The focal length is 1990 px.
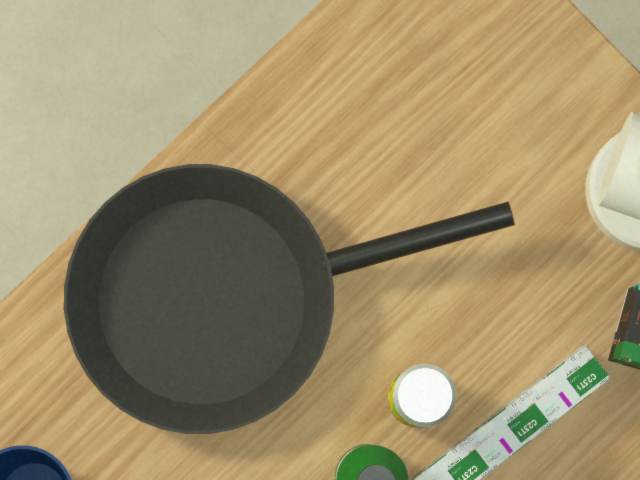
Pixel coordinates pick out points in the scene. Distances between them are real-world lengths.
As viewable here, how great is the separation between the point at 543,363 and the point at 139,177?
404 mm

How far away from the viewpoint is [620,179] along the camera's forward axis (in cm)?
167.5

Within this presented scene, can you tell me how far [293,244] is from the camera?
179.4cm

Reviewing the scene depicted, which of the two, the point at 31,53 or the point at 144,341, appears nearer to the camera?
the point at 144,341

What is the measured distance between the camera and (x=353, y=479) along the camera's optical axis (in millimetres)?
1613

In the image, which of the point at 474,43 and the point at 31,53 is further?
the point at 31,53

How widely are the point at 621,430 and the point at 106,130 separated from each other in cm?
94.7

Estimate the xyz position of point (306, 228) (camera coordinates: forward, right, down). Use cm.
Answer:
(176.8, -1.2, -1.0)

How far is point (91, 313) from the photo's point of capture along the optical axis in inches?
70.29

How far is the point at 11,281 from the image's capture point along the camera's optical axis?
2.485m

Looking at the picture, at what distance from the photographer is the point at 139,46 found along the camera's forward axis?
2514mm

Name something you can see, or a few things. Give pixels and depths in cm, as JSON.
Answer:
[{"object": "box", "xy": [519, 420], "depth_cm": 174.8}, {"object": "pan", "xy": [215, 294], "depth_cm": 179.8}]

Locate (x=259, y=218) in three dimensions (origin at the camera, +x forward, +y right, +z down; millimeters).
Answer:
(1805, -55, -20)

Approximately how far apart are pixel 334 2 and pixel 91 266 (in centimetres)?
33.0

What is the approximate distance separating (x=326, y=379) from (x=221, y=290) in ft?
0.409

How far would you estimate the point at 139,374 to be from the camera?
1791mm

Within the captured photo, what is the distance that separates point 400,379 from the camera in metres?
1.664
